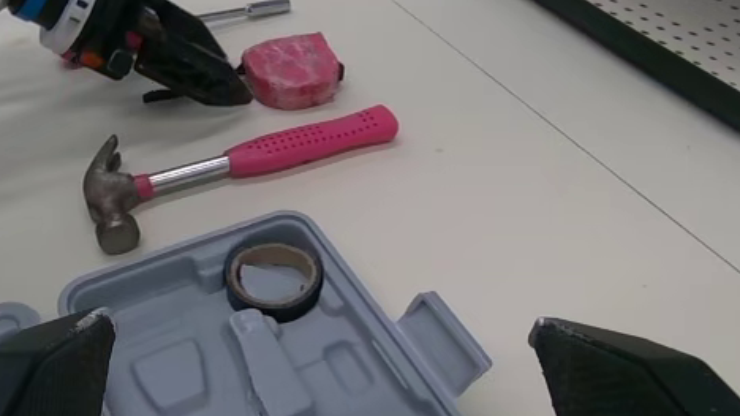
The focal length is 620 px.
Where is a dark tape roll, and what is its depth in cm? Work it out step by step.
Pixel: (268, 253)
Endpoints: (225, 266), (320, 293)
Size in the image = √((320 - 225)² + (293 - 266)²) = 99 px
True size ≈ 4.4 cm
Distance = focal length · true size / size in the image = 620 · 4.4 / 99 = 27.6 cm
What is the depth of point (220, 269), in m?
0.28
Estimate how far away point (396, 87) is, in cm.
39.0
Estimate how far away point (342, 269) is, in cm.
26.7
